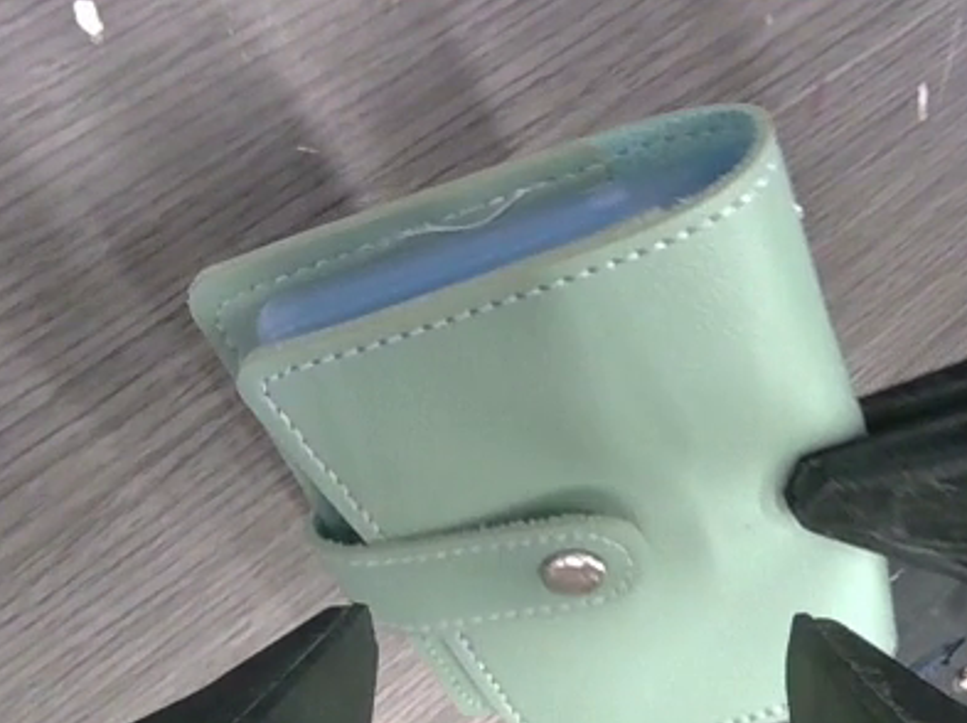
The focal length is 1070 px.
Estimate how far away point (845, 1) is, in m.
0.234
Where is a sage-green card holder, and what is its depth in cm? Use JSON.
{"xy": [532, 357], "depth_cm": 13.5}
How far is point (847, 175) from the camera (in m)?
0.252
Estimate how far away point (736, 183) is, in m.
0.121
